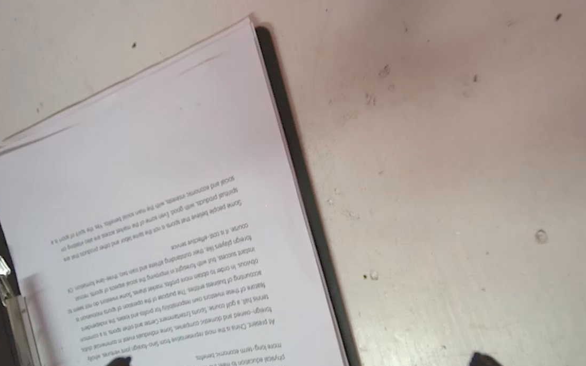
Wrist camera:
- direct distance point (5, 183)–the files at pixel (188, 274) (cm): 16.1
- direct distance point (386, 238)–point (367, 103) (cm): 6.5
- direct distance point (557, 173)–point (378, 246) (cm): 8.5
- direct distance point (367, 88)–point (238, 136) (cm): 7.5
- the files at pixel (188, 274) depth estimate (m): 0.219
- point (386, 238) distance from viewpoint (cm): 18.0
